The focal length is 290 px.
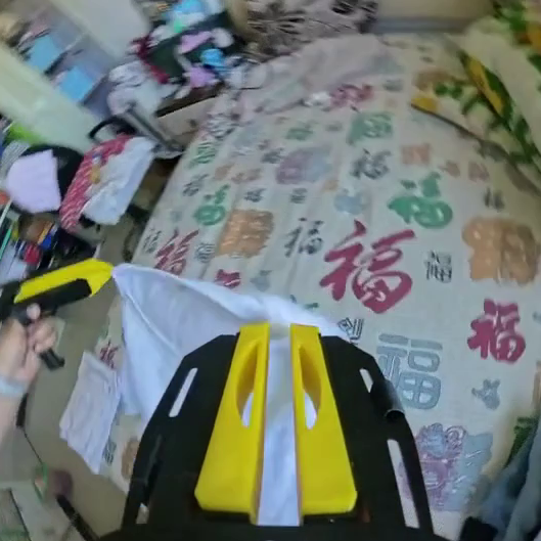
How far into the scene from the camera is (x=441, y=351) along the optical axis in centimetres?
48.6

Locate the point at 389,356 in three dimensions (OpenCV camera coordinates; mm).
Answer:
(237, 162, 525)

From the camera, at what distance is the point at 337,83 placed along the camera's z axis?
994mm

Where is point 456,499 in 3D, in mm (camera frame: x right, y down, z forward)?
(344, 394, 341)

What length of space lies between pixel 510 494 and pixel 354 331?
0.443m

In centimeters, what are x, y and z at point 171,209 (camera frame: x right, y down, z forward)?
(-39.4, -25.6, 113.4)

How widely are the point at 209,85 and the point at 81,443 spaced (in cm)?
182.5

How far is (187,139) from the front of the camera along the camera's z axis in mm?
1800

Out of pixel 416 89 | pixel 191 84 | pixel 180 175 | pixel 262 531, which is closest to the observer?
pixel 262 531

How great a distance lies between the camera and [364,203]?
0.722 metres

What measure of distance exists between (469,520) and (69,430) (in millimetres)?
1257

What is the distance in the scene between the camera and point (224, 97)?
1363 mm

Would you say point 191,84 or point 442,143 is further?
point 191,84

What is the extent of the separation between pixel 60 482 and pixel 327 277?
2.353m

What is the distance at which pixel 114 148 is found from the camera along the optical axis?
1493mm

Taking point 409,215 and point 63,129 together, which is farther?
point 63,129

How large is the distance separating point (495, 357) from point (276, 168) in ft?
2.672

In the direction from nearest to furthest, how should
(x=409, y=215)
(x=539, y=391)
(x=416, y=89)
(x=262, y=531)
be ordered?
(x=262, y=531) → (x=539, y=391) → (x=409, y=215) → (x=416, y=89)

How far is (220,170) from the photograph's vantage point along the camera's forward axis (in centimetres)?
109.0

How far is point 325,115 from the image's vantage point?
97.3 centimetres

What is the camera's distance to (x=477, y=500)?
1.060 feet

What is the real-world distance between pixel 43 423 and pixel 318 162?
3.004 m

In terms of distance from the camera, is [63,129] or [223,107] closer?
[223,107]
